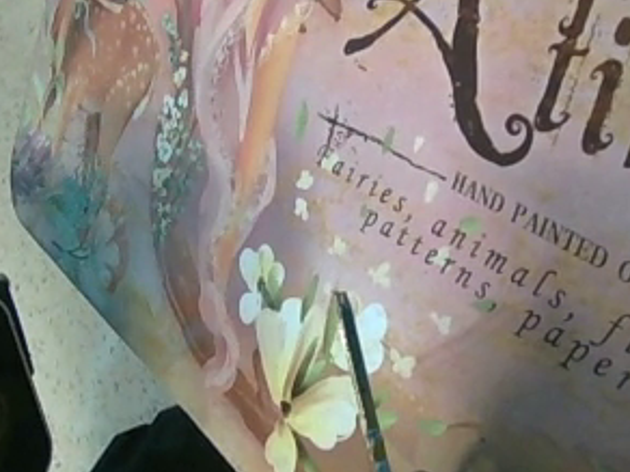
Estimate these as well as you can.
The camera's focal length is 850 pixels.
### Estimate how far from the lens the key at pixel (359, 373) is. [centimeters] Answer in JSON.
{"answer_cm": 11.0}

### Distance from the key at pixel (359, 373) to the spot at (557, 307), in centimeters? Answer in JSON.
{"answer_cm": 3.1}

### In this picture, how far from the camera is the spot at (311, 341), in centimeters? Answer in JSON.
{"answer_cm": 12.1}

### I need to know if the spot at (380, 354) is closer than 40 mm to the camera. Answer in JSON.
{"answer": false}

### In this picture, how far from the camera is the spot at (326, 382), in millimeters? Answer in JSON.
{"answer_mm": 118}

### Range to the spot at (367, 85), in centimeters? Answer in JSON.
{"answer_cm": 11.4}

